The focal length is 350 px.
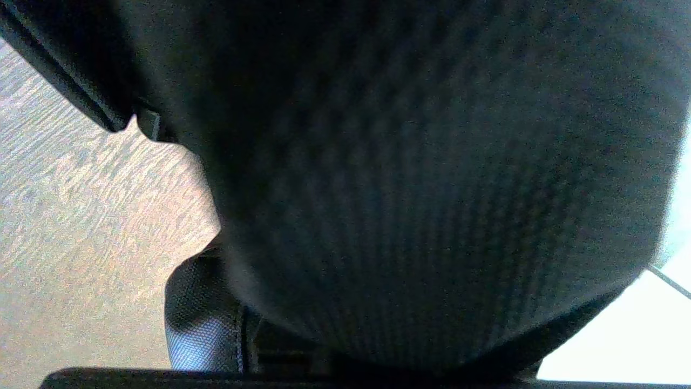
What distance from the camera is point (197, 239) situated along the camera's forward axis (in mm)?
556

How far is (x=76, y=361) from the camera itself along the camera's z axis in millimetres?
622
